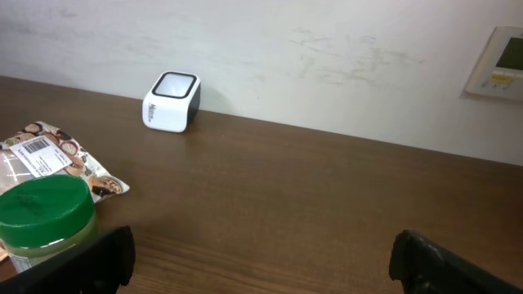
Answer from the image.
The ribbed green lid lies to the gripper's left.
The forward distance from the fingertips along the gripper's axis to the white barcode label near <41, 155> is 22.8 centimeters.
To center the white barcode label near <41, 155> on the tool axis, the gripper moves 28.1 centimeters to the left and 8.0 centimeters down.
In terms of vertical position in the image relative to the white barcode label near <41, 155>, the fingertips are further down.
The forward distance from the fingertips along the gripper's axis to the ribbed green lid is 10.4 centimeters.
